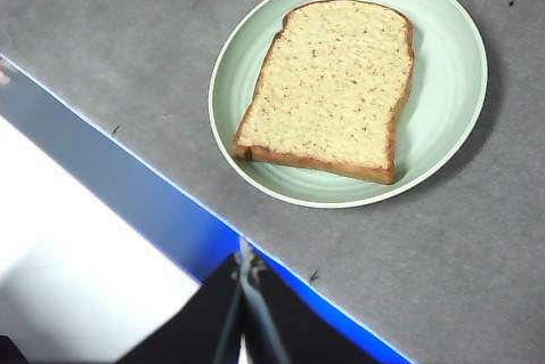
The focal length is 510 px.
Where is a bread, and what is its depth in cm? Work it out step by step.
Pixel: (333, 85)
Endpoints: (260, 72), (406, 98)
Size in pixels = sqrt((406 - 260)^2 + (98 - 72)^2) = 148 px
True size: about 11.0 cm
Depth = focal length * true size / size in pixels = 510 * 11.0 / 148 = 37.9 cm
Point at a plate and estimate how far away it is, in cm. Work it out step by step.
Pixel: (437, 119)
Endpoints: (210, 87), (486, 87)
Size in pixels = 486 - 210 = 276 px
True size: about 19.8 cm
Depth = focal length * true size / size in pixels = 510 * 19.8 / 276 = 36.6 cm
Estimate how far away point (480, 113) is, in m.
0.357
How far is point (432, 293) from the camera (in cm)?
32.4
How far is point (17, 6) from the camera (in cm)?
54.5
